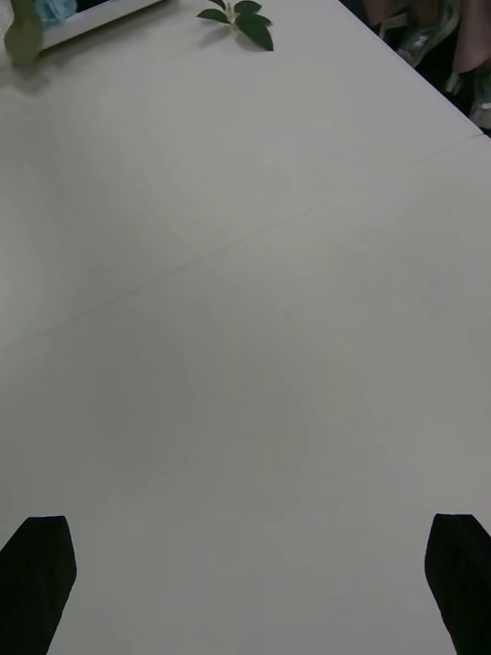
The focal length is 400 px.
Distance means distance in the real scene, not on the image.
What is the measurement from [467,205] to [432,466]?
0.927 ft

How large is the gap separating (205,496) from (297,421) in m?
0.105

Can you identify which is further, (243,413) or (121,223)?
(121,223)

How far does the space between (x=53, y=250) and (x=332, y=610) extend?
0.470 m

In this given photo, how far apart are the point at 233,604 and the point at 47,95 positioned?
720 millimetres

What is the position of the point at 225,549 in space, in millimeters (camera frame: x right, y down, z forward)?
(-12, 183, 332)

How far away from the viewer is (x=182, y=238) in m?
0.468

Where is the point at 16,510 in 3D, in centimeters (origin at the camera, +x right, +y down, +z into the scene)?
(-20.7, 16.8, 36.9)

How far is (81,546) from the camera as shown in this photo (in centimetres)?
34.9

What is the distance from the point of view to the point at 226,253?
451 mm

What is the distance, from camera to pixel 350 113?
1.687ft

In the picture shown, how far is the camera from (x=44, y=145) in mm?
572

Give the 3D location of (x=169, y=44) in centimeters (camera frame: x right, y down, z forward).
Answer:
(-11.2, -45.0, 62.9)

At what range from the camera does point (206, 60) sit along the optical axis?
1.968 feet

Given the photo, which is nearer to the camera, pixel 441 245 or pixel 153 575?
pixel 153 575

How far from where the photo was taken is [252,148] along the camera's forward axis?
1.681ft

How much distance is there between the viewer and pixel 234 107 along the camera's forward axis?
54.8 centimetres

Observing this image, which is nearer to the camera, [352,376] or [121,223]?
[352,376]

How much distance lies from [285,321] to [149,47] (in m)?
0.530

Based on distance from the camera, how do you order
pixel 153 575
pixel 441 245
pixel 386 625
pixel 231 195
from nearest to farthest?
1. pixel 386 625
2. pixel 153 575
3. pixel 441 245
4. pixel 231 195

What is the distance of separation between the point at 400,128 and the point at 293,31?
0.257 meters

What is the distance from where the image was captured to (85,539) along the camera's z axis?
0.350m

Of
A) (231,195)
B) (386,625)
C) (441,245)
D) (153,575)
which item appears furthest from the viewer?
(231,195)
